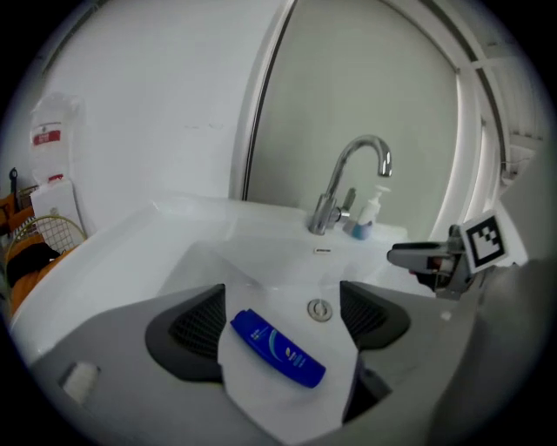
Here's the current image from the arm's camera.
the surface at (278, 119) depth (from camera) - 15.5in
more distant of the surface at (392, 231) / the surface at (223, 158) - the surface at (392, 231)
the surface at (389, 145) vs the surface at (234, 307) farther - the surface at (389, 145)
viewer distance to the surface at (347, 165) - 19.0in
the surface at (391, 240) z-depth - 17.4in
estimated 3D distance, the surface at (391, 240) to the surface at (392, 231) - 1.8in
